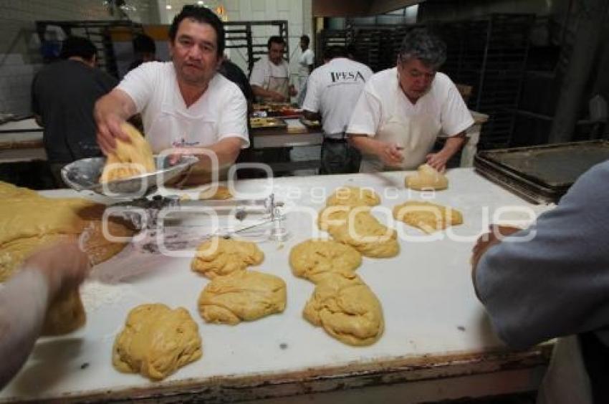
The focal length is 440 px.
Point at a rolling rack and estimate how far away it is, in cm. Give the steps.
Pixel: (490, 68)
Endpoints: (486, 19), (499, 147)
Apparent span = √((499 - 486)² + (147 - 19)²) = 129 px
Actual span ≈ 130.9 cm
Depth = focal length × actual span / apparent span = 440 × 130.9 / 129 = 446.5 cm
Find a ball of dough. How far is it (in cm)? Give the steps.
Pixel: (156, 342)
Endpoints: (112, 354), (198, 329)
Apparent span = √((198 - 112)² + (354 - 329)²) = 90 px
Actual span ≈ 24.4 cm
Depth = focal length × actual span / apparent span = 440 × 24.4 / 90 = 119.3 cm
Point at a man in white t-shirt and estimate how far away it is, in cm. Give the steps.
Pixel: (182, 99)
Endpoints: (172, 159), (208, 8)
Apparent span = √((208 - 172)² + (159 - 8)²) = 155 px
Actual span ≈ 67.4 cm
Depth = focal length × actual span / apparent span = 440 × 67.4 / 155 = 191.3 cm
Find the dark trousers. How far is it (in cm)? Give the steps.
Pixel: (339, 157)
Endpoints: (322, 152), (359, 163)
Apparent span = √((359 - 322)² + (163 - 152)²) = 39 px
Actual span ≈ 29.3 cm
Depth = focal length × actual span / apparent span = 440 × 29.3 / 39 = 330.6 cm
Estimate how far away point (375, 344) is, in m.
1.236
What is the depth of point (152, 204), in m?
1.700
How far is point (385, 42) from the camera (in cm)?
543.6
